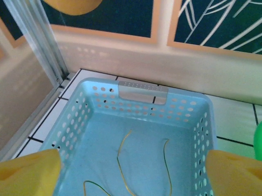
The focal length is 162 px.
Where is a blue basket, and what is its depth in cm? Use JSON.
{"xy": [196, 106], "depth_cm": 24.7}
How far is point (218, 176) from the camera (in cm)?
8.2
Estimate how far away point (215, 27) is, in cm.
24.7
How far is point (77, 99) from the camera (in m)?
0.26
